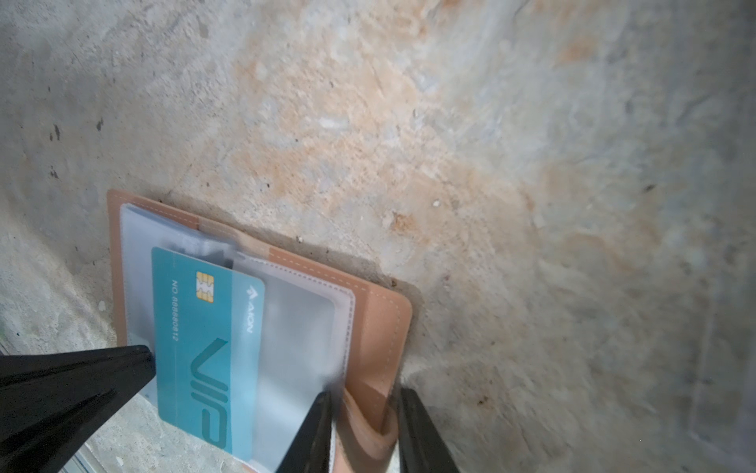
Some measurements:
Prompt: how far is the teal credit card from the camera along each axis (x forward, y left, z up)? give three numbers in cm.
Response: 11.7, 6.9, -2.1

